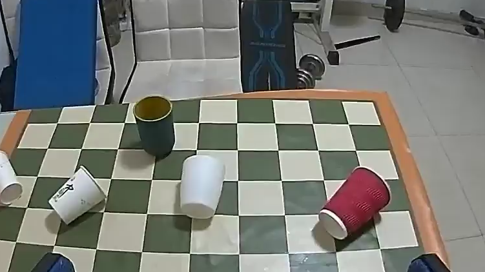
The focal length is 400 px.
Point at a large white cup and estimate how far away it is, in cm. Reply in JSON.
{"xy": [80, 192], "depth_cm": 61.6}
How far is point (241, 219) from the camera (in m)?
0.655
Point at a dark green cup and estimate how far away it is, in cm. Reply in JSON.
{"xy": [155, 125], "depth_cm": 68.0}
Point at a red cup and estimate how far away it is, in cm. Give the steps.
Pixel: (363, 194)
Endpoints: (327, 230), (380, 177)
Apparent span = √((380 − 327)² + (230 − 177)²) = 75 px
True span ≈ 12.3 cm
Depth = focal length × true span ÷ apparent span = 400 × 12.3 ÷ 75 = 65.6 cm
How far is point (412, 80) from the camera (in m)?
2.129
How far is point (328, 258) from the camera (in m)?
0.606
